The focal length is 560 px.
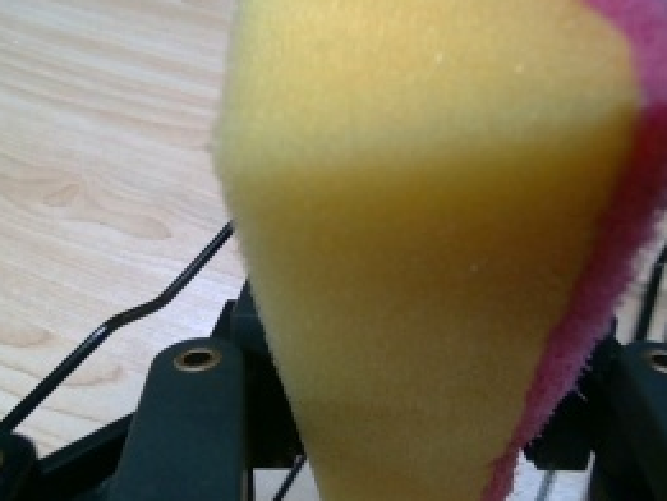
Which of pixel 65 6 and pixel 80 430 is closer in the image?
pixel 80 430

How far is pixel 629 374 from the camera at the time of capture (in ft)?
0.228

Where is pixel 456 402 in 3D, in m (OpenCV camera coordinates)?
(0.012, 0.015, 0.053)

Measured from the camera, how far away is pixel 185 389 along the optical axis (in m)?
0.069

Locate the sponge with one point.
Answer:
(428, 254)

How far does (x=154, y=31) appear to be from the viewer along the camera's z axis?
0.331 metres

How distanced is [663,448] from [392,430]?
1.16 inches

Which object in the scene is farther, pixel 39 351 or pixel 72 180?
pixel 72 180

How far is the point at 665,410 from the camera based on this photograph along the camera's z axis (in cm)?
6.3

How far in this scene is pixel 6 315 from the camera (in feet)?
0.689

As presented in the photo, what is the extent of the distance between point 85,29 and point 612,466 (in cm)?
36.2

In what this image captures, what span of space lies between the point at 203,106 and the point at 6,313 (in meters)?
0.133

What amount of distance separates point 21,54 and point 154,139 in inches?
4.84

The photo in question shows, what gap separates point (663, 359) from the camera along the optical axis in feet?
0.241

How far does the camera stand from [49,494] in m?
0.064

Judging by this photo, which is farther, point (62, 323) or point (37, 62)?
point (37, 62)

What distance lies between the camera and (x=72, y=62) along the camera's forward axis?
0.316m

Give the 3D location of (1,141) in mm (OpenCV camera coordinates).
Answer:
(-161, -53, 275)
